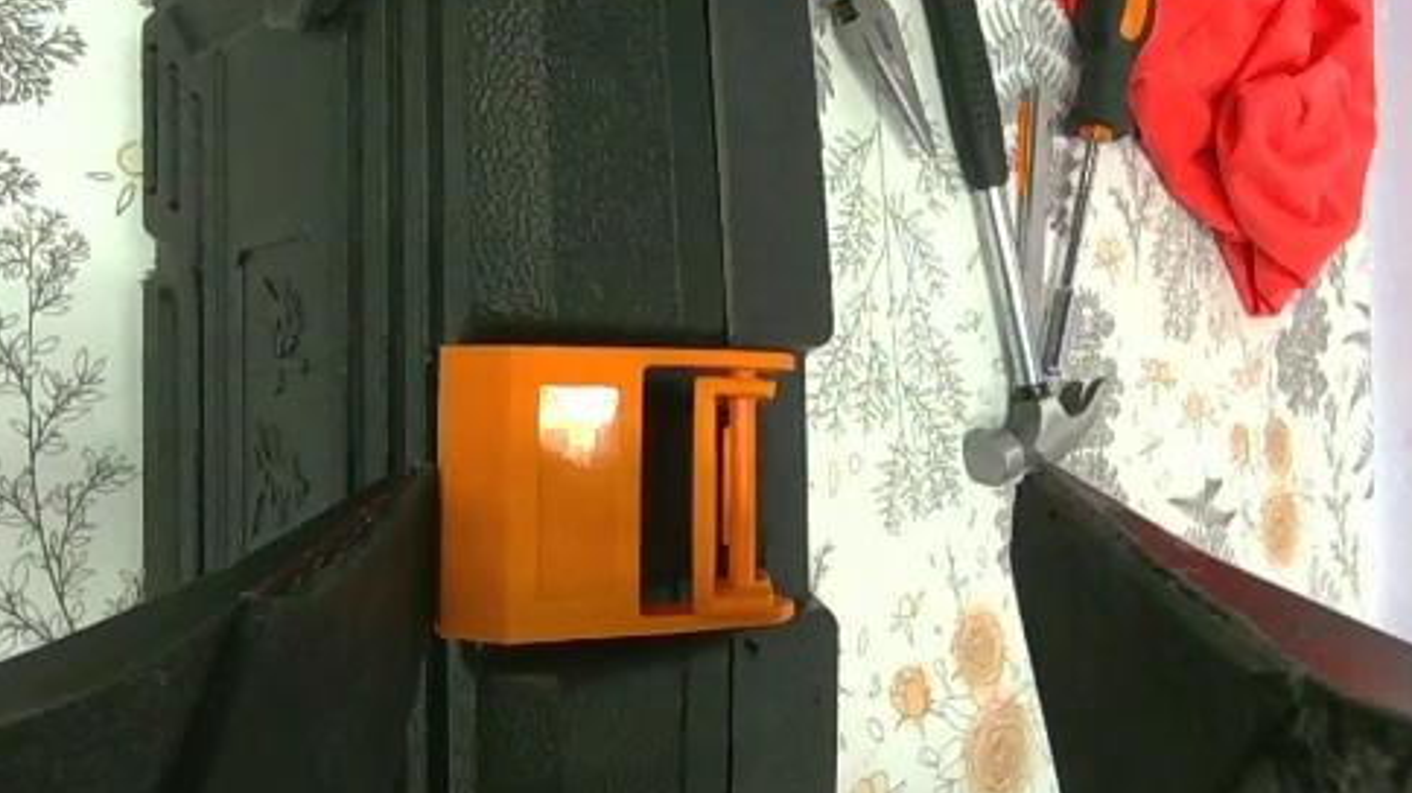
> Determine whether the orange-handled pliers at <867, 45> or the orange latch at <599, 467> is closer to the camera.
[A] the orange-handled pliers
[B] the orange latch
[B] the orange latch
> How wide does the hand have to open to take the orange latch at <599, 467>?
[A] 4.3 cm
[B] 8.4 cm
[C] 16.1 cm
[D] 31.0 cm
[A] 4.3 cm
